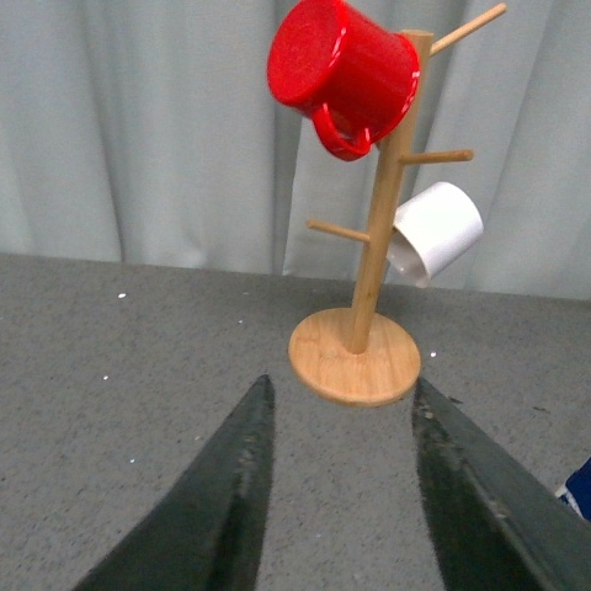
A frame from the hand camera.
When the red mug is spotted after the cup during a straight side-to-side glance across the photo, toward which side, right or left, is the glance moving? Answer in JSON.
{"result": "left"}
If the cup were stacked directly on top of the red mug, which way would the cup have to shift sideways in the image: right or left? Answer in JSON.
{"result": "left"}
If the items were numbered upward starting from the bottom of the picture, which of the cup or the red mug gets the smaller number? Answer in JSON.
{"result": "the cup"}
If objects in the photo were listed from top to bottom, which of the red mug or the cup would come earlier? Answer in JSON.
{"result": "the red mug"}
